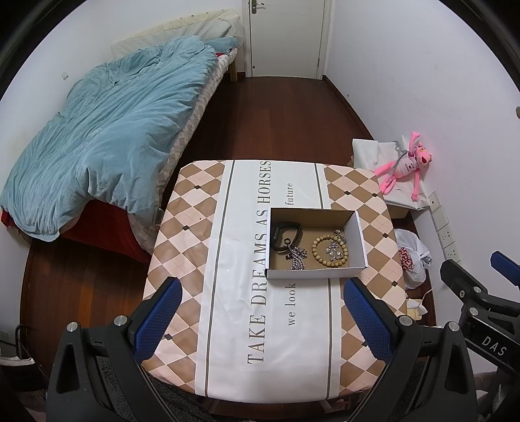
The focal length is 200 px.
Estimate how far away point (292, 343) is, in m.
0.311
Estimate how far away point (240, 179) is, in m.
0.503
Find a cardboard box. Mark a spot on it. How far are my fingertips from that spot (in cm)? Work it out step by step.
Where the fingertips would meet: pixel (261, 272), depth ~ 13.1 cm
Cardboard box: pixel (317, 223), depth ~ 41.4 cm
Ahead = object depth - fingertip depth = 41.4 - 13.1 = 28.3 cm
Right of the fingertips ~ 11.8 cm
Down from the fingertips ~ -2.9 cm
Distance = sqrt(ahead**2 + right**2 + down**2) = sqrt(28.3**2 + 11.8**2 + (-2.9)**2) = 30.8 cm
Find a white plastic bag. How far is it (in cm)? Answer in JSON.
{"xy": [414, 266], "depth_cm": 63.0}
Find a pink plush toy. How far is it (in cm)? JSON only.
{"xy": [418, 157], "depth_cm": 67.1}
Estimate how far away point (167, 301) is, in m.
0.084
